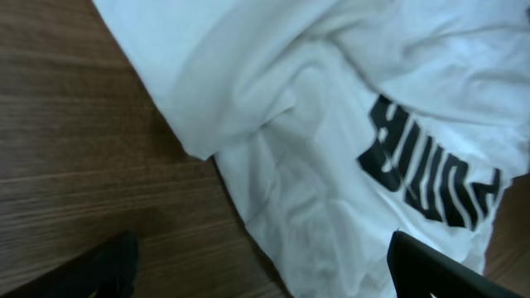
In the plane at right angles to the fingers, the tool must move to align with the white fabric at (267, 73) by 0.2 centimeters right and 4.3 centimeters up.
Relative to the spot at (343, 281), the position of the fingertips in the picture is higher.
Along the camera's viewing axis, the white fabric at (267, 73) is 15.8 centimeters out.
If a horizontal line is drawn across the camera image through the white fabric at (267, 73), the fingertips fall below it.
